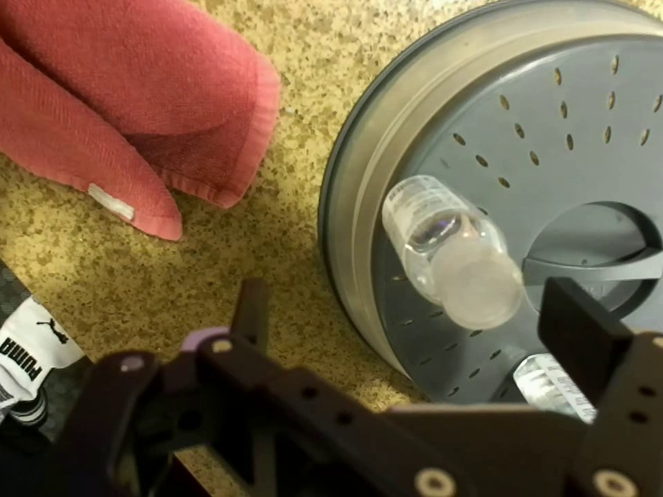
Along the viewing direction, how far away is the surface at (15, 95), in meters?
~0.220 m
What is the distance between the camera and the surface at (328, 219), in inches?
~12.1 in
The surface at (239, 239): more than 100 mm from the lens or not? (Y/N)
Y
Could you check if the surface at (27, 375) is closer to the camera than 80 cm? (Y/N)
Y
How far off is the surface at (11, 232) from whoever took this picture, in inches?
~12.7 in
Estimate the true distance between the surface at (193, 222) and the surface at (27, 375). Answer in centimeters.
~33.7 cm
